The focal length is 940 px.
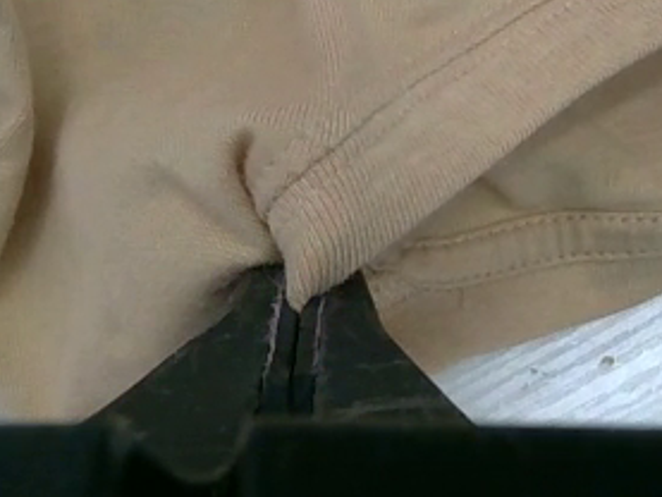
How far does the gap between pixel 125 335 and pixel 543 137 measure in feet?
0.291

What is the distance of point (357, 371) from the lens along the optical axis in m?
0.095

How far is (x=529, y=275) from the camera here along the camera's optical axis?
0.197 meters

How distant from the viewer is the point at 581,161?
18.7 centimetres

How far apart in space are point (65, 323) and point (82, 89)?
50mm

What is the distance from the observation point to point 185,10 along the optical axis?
198 mm

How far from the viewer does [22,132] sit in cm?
19.2

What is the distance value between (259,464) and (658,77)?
0.579ft

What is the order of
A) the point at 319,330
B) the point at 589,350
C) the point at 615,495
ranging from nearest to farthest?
the point at 615,495
the point at 319,330
the point at 589,350

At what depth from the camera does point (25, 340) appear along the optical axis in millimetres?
211

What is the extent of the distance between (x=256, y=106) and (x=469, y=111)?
3.5 centimetres

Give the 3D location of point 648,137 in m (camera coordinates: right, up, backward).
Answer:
(0.066, 0.023, -0.192)

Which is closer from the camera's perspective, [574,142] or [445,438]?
[445,438]

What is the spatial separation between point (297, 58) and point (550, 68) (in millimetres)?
45

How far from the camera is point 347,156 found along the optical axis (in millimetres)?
141

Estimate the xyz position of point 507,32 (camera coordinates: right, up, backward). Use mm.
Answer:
(28, 34, -146)

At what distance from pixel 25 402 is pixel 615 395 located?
5.28 inches

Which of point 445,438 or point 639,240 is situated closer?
point 445,438

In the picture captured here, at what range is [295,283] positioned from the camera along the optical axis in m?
0.127

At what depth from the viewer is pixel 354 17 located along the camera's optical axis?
0.154 m

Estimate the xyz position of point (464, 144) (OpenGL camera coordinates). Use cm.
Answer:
(2.1, 1.6, -14.4)

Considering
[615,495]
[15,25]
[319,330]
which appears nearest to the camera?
[615,495]

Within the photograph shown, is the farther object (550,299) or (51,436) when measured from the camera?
(550,299)
